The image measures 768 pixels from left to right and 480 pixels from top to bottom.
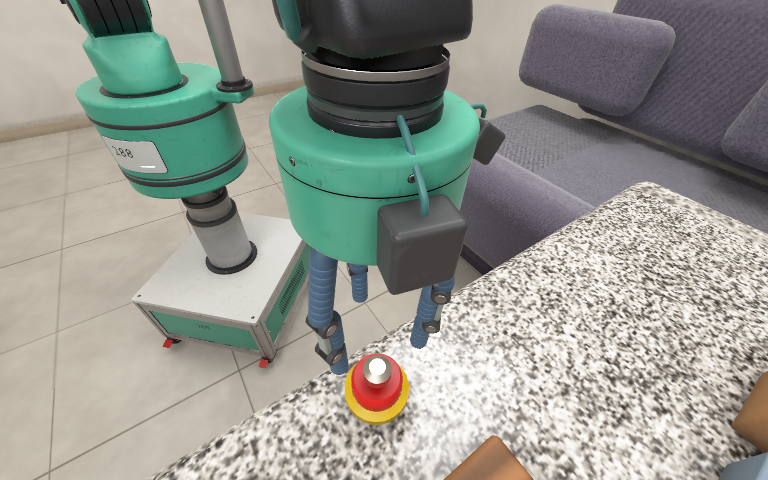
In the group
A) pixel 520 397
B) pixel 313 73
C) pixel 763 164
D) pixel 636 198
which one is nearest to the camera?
pixel 313 73

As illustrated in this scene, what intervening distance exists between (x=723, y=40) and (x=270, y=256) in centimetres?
182.8

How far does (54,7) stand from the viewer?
232.5cm

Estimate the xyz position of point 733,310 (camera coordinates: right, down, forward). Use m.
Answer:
(0.474, 0.096, 0.429)

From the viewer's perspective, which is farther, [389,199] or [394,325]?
[394,325]

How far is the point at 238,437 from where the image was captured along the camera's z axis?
30.7 cm

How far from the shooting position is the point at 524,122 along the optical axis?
1607 mm

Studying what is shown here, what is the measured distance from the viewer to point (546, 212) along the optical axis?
3.112 feet

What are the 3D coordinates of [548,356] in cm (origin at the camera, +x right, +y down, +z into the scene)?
(19.4, 13.8, 37.4)

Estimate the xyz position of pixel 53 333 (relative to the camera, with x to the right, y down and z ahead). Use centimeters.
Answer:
(-143.3, 40.5, 137.2)

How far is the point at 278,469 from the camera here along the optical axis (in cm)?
28.8

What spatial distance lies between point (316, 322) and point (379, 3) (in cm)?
16.5

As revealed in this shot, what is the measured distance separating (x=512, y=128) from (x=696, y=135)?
68.9 cm

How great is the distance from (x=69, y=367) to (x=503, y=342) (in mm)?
1705

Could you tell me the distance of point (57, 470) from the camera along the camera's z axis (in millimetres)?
1029

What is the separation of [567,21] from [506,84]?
123.6 centimetres

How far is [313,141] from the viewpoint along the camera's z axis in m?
0.125

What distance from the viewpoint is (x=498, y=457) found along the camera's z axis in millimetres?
264

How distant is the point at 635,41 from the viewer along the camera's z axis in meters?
1.160

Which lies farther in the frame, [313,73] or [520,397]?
[520,397]

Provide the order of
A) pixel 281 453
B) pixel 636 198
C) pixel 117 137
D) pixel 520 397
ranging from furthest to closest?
pixel 117 137 → pixel 636 198 → pixel 520 397 → pixel 281 453

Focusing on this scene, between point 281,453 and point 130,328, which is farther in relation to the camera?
point 130,328

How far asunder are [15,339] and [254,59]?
2.964 metres
